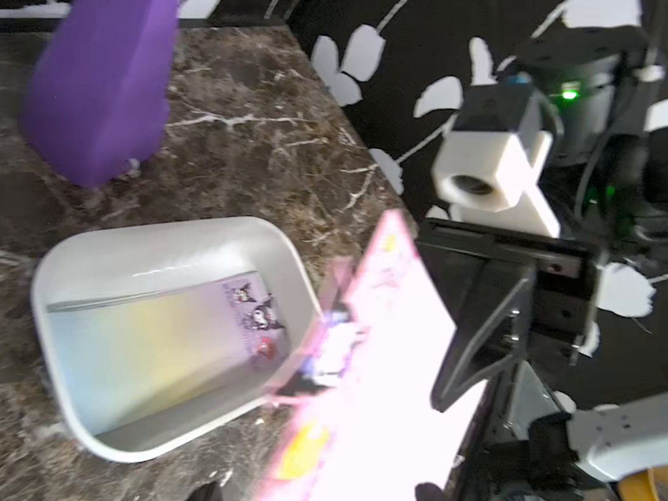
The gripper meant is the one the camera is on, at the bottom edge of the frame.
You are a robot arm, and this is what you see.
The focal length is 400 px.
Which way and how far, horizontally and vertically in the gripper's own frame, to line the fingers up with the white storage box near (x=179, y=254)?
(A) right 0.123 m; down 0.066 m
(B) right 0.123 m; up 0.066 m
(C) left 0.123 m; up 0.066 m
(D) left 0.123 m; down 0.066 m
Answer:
(D) left 0.123 m; down 0.066 m
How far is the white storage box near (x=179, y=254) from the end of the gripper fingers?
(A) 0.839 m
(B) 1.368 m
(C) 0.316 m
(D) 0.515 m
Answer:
(C) 0.316 m
